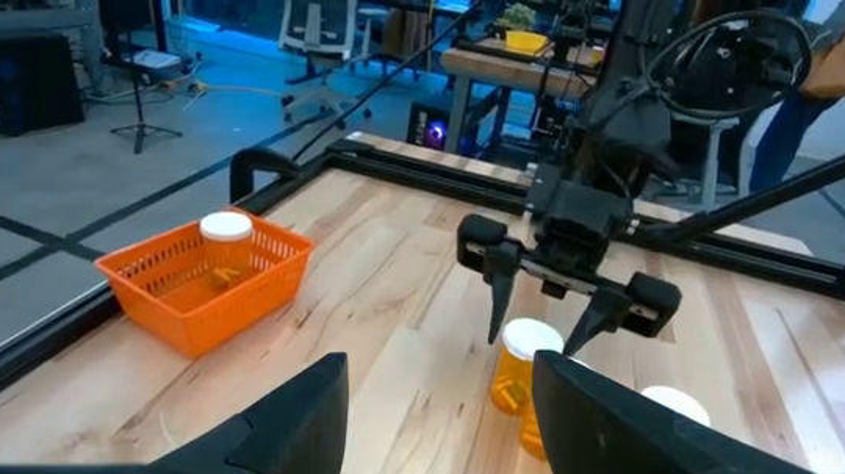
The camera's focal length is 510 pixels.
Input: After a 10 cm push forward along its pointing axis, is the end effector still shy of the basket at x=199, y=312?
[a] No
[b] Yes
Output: [b]
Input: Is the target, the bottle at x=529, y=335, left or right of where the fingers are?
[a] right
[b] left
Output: [a]
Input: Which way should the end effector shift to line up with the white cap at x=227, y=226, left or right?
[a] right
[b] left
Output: [b]
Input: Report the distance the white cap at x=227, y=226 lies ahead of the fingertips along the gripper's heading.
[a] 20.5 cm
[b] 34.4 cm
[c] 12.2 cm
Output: [b]
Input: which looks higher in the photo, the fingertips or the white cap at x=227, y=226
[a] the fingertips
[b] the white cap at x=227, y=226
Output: [b]
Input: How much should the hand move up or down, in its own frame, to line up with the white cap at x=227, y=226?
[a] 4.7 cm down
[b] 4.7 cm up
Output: [a]
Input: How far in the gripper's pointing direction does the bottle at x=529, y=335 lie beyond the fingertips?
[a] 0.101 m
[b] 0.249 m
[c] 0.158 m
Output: [b]
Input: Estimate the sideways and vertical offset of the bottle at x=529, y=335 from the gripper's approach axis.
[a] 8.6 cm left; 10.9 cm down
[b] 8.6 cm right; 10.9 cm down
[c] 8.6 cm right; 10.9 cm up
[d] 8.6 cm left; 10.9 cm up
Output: [b]
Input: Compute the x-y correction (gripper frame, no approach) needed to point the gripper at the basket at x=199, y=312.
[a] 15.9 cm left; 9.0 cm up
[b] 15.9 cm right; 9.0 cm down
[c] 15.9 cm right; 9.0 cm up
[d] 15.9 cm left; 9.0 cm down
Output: [d]
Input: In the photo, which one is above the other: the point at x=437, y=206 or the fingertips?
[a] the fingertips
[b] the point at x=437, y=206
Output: [b]
